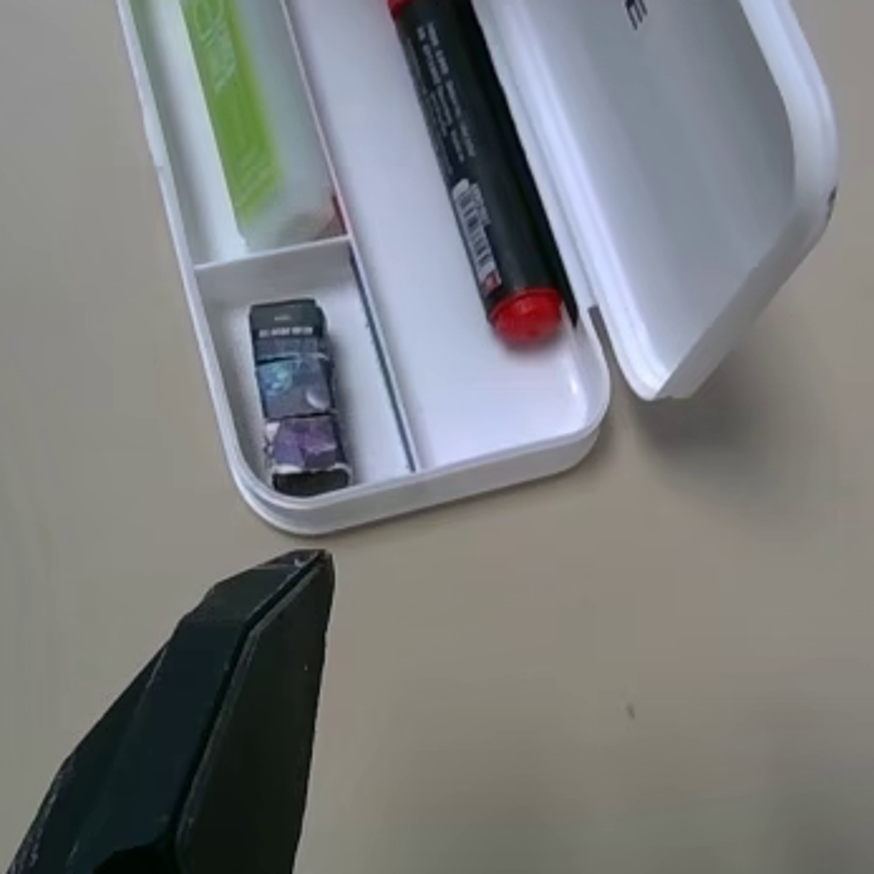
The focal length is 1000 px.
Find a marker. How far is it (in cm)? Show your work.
Location: (431, 11)
Edges: (434, 141), (496, 121)
Span in the image = √((496 - 434)² + (141 - 121)²) = 65 px
Actual span ≈ 1.6 cm
Depth = focal length × actual span / span in the image = 1000 × 1.6 / 65 = 24.6 cm
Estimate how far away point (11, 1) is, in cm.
25.3
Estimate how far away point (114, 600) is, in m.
0.211
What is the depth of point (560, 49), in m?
0.243
